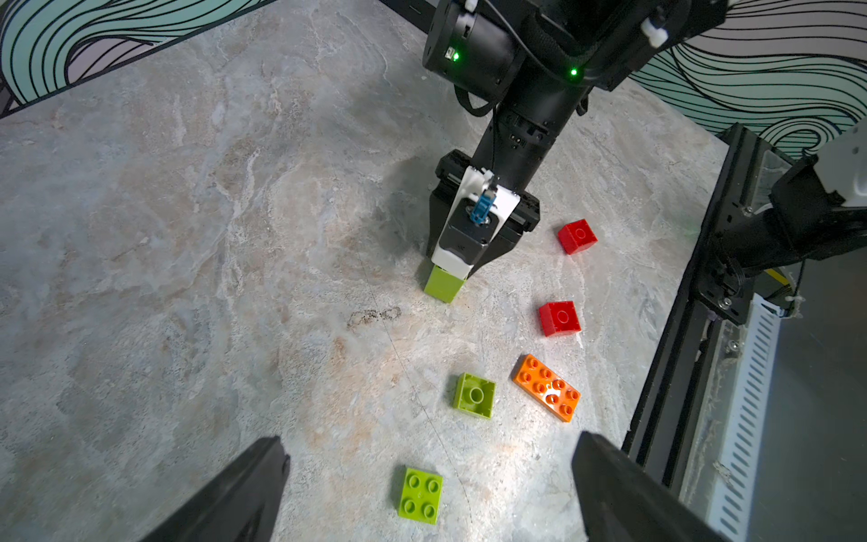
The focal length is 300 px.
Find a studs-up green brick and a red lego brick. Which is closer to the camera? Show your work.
Studs-up green brick: pixel (422, 484), depth ≈ 25.6 cm
Red lego brick: pixel (576, 235), depth ≈ 37.4 cm
Compare the depths: 25.6 < 37.4
Closer to the camera: studs-up green brick
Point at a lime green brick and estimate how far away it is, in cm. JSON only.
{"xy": [444, 285], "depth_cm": 30.6}
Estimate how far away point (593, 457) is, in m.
0.085
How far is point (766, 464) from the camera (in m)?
0.323
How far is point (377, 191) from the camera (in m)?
0.371
